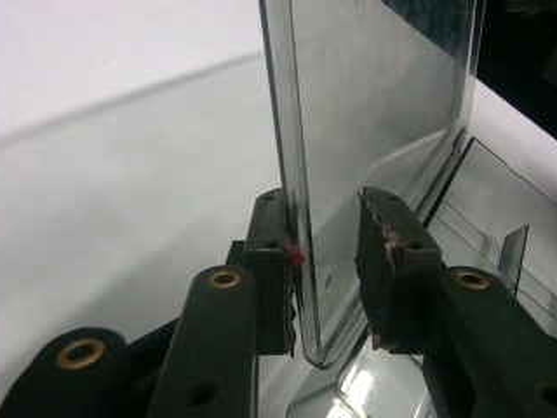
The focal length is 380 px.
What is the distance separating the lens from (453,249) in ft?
0.710

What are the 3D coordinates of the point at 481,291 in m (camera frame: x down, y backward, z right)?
(0.015, -0.066, 0.036)

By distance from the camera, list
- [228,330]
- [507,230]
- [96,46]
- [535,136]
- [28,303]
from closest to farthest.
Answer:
[228,330] → [28,303] → [96,46] → [507,230] → [535,136]

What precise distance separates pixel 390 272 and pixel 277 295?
0.076 feet

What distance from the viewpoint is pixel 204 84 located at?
0.218 metres

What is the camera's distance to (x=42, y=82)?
174 millimetres

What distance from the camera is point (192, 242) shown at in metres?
0.156

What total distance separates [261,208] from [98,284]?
7.3 cm

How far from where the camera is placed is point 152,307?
135 millimetres

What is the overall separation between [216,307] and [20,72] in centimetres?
17.0

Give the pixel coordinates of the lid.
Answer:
[375,131]

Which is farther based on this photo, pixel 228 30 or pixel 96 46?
pixel 228 30

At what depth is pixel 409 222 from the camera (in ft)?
0.276

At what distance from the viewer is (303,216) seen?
87mm

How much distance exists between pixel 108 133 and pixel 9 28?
76 mm

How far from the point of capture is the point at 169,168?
0.174 metres

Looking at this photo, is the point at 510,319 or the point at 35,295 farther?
the point at 35,295

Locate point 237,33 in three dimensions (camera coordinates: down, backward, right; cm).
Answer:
(-12.2, -26.5, -2.8)
